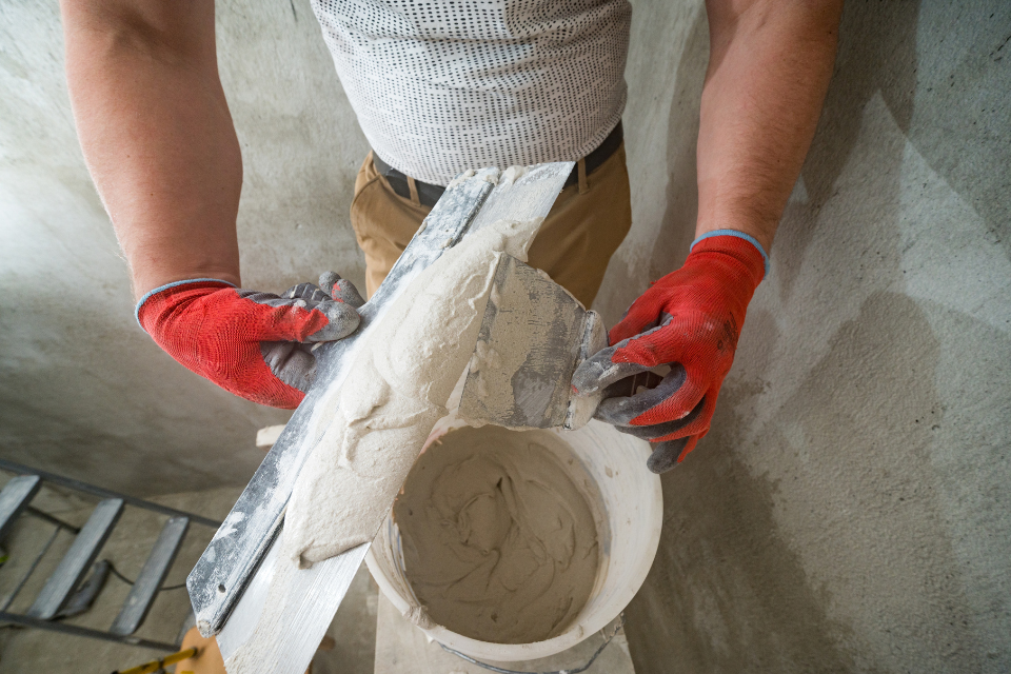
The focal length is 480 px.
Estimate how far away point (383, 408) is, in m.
0.368
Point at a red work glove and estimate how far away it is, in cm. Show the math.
Position in the image: (679, 343)
Edges: (629, 432), (738, 232)
Span in pixels = √((738 − 629)² + (432 − 232)²) = 228 px
True span ≈ 19.8 cm
Distance = focal length × true span / span in pixels = 480 × 19.8 / 228 = 41.7 cm
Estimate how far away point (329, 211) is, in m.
0.835
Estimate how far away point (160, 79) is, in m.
0.438
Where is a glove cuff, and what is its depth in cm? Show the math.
Position in the image: (171, 286)
Edges: (134, 309), (234, 283)
Span in pixels = √((234 − 134)² + (309 − 283)²) = 103 px
True span ≈ 9.0 cm
Distance = focal length × true span / span in pixels = 480 × 9.0 / 103 = 41.9 cm
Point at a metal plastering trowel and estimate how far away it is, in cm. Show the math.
Position in the image: (531, 354)
Edges: (522, 428), (537, 270)
Span in pixels = √((537 − 522)² + (428 − 270)²) = 159 px
True span ≈ 13.6 cm
Distance = focal length × true span / span in pixels = 480 × 13.6 / 159 = 41.1 cm
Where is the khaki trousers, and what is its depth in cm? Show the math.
Position in the image: (551, 249)
Edges: (351, 223), (631, 225)
Span in pixels = √((631 − 351)² + (225 − 223)²) = 280 px
True span ≈ 35.5 cm
Distance = focal length × true span / span in pixels = 480 × 35.5 / 280 = 60.9 cm
